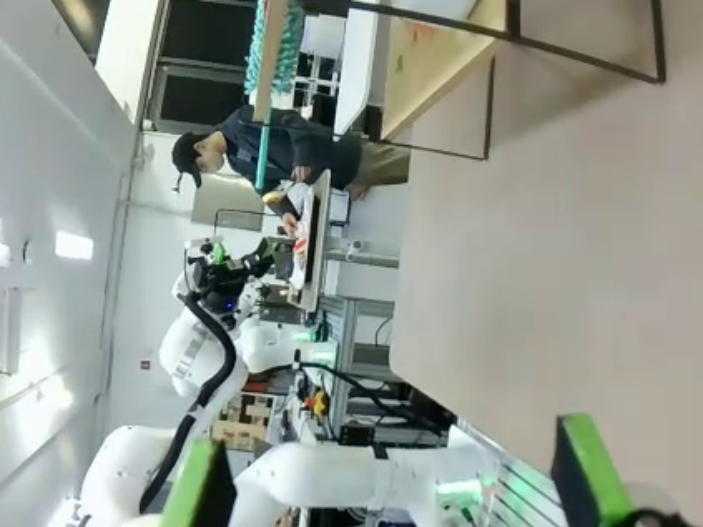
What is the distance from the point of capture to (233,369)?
42.42 inches

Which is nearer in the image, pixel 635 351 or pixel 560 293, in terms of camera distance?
pixel 635 351

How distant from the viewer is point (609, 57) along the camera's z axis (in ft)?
1.807

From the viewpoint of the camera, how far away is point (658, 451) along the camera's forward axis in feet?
1.371

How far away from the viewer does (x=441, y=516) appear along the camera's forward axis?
3.246ft

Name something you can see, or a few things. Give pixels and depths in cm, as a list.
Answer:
- shelf (446,22): 42.6 cm

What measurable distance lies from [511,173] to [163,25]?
5.773 metres

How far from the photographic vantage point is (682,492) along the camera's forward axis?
379mm

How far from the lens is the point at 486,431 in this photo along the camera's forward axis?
0.731 m

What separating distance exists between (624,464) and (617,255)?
0.185 metres

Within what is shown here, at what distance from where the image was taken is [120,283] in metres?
5.446

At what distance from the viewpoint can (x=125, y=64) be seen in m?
5.415

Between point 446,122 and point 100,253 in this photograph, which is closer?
point 446,122

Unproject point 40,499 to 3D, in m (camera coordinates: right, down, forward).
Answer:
(-2.192, 1.687, 3.698)

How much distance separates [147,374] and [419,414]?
375.5 centimetres

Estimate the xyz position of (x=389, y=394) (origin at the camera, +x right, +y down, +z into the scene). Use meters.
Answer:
(0.166, 0.558, 2.539)

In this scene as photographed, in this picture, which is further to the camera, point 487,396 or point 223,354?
point 223,354

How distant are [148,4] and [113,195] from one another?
195.3cm
